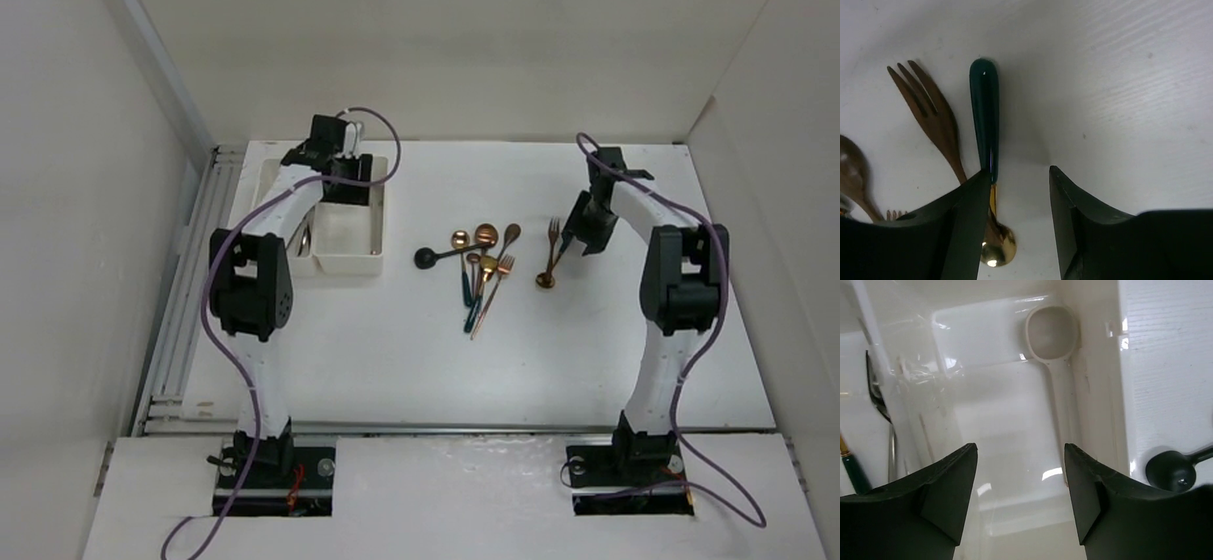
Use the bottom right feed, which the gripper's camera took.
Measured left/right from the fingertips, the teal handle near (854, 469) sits 16.5 centimeters to the left.
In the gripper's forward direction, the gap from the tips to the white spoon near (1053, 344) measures 11.0 centimeters.
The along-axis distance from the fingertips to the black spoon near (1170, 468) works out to 3.0 centimeters.
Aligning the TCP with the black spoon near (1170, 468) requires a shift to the right.
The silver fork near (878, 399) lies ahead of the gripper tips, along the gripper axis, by 7.0 centimeters.
